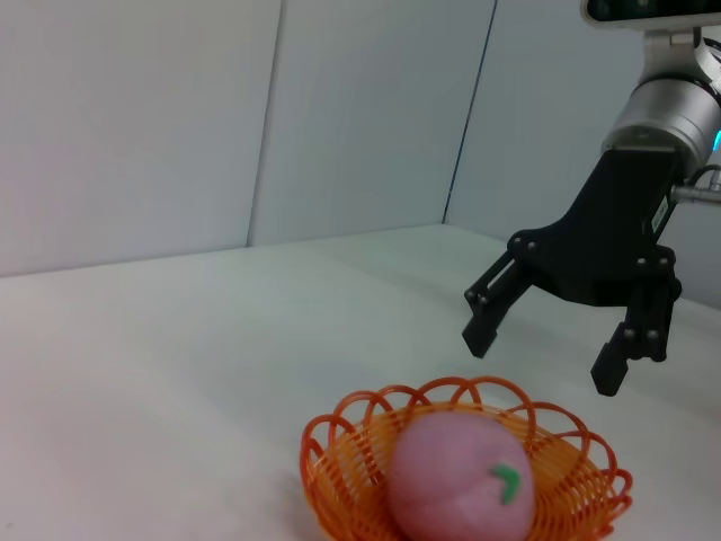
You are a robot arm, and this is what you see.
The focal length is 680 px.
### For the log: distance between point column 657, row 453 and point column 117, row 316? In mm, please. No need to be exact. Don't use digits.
Three hundred sixty millimetres.

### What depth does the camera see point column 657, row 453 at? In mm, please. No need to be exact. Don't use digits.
Four hundred twenty-four millimetres.

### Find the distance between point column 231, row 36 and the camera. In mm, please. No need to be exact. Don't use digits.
Five hundred seventy millimetres.

